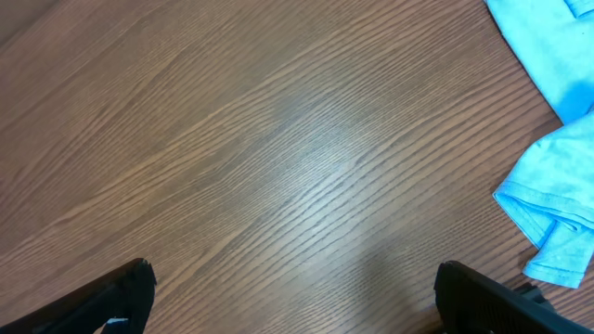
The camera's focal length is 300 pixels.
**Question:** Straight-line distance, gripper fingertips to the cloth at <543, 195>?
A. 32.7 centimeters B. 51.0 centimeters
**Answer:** A.

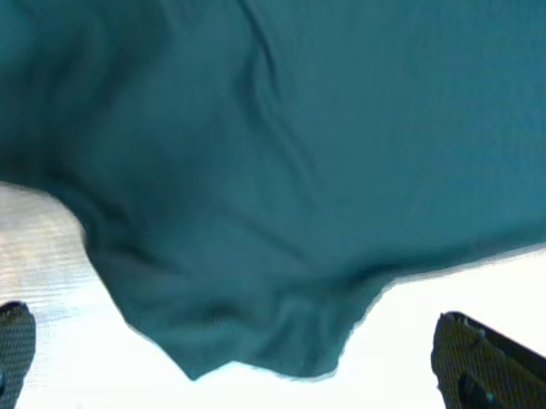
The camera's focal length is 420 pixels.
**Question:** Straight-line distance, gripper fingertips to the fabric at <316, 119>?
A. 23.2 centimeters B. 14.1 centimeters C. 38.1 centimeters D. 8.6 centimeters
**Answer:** A.

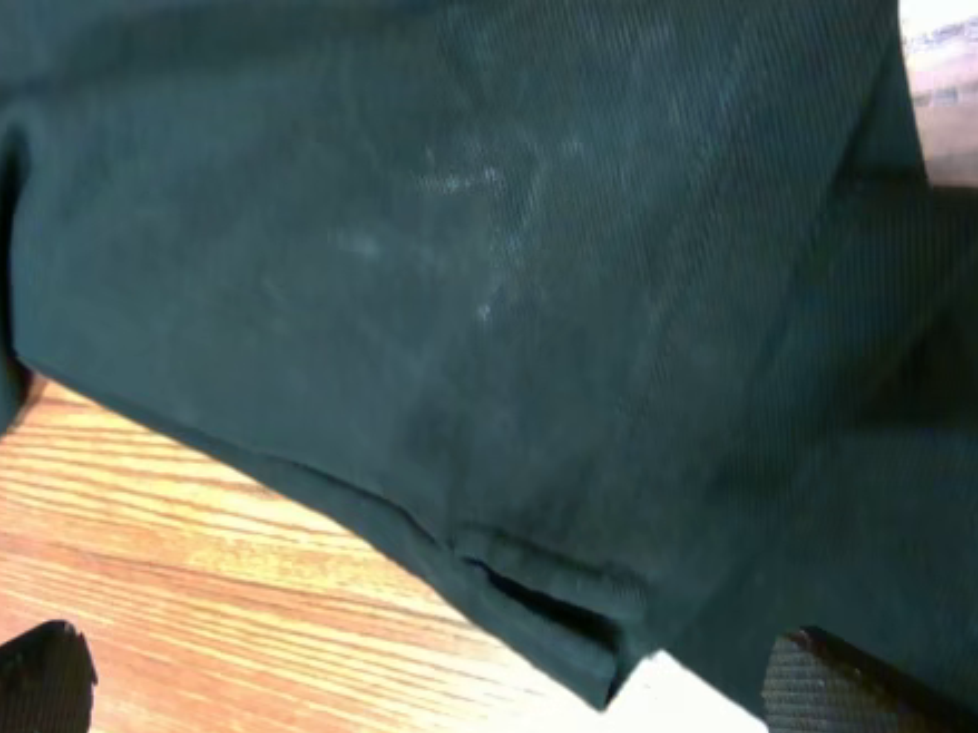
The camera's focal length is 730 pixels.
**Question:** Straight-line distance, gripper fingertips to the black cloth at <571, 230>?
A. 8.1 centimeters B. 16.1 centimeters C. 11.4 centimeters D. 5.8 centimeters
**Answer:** A.

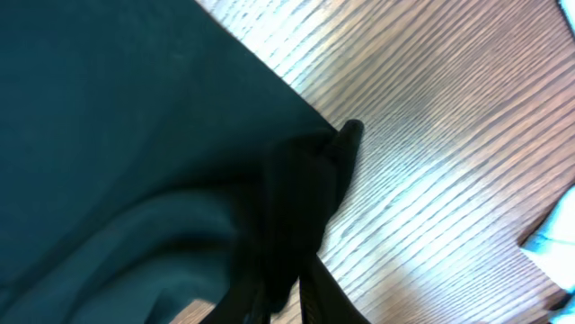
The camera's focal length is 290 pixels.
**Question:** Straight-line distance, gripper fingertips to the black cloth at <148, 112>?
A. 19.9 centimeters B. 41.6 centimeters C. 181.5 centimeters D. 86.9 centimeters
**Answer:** A.

